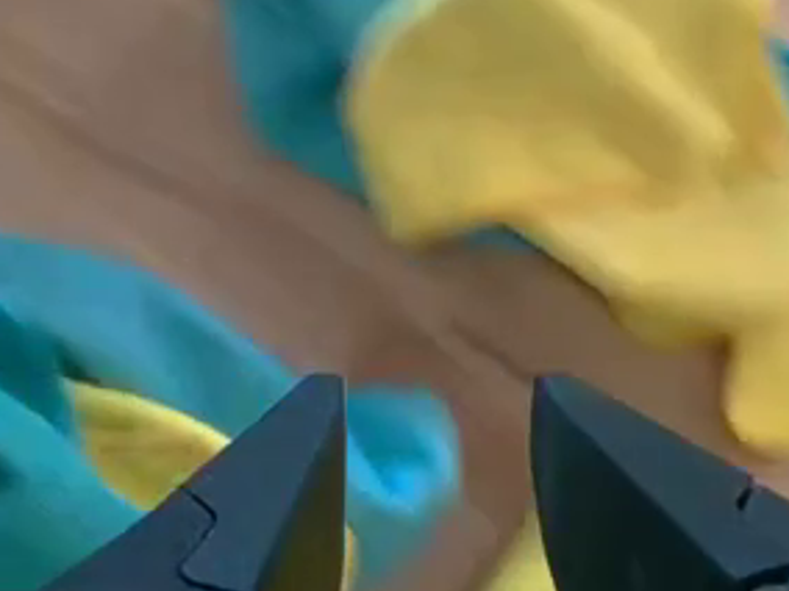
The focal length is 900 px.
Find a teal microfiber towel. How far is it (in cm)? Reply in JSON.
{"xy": [140, 342], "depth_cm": 29.3}
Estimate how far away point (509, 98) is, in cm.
28.8
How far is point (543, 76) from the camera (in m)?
0.28
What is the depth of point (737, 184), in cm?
31.7
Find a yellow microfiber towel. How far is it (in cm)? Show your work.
Position in the image: (573, 115)
Edges: (352, 125), (768, 16)
Apparent size = √((768 − 352)² + (125 − 16)²) = 430 px
Real size ≈ 14.2 cm
Depth = focal length × real size ÷ apparent size = 900 × 14.2 ÷ 430 = 29.7 cm
